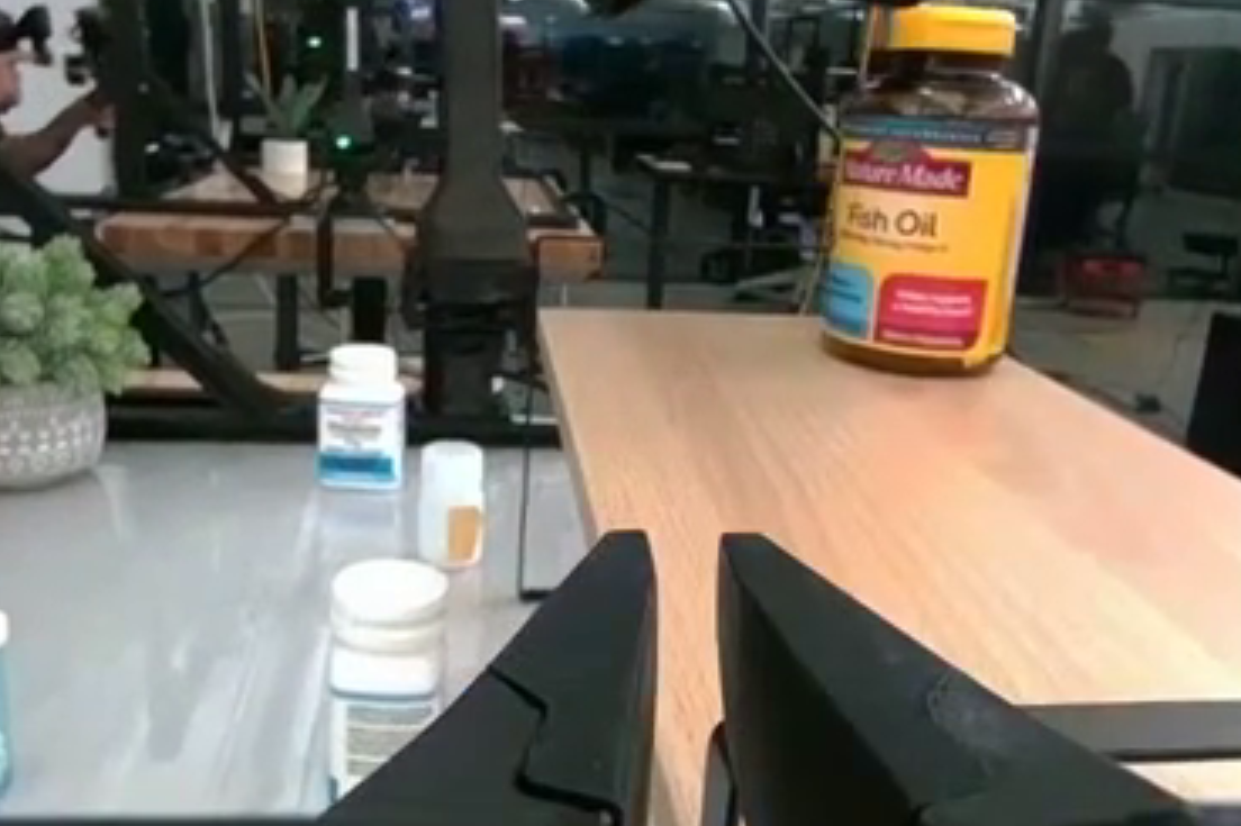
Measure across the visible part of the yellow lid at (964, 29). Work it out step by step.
Real size ≈ 4.7 cm
Edge pixels: (893, 25), (1014, 33)
Apparent size = √((1014 − 893)² + (33 − 25)²) = 121 px
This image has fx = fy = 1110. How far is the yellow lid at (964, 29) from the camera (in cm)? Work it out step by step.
Distance from the camera = focal length × real size ÷ apparent size = 1110 × 4.7 ÷ 121 = 43.1 cm
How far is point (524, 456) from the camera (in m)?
0.747
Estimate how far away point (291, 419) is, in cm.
77.4
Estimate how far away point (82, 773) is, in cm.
39.4
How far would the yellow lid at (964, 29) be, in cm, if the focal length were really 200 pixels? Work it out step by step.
Distance from the camera = focal length × real size ÷ apparent size = 200 × 4.7 ÷ 121 = 7.8 cm
